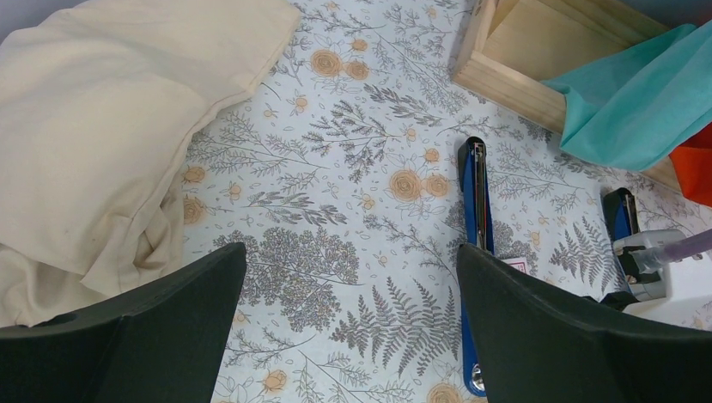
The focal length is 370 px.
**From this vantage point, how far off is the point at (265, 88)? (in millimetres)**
I'd estimate 431 millimetres.

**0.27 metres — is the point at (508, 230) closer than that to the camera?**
No

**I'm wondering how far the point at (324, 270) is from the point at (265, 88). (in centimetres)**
roughly 22.1 centimetres

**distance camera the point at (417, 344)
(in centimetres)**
It's 38.6 centimetres away.

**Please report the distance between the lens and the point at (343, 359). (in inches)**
Close to 14.4 inches.

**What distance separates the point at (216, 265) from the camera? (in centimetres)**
I'd say 11.9 centimetres.

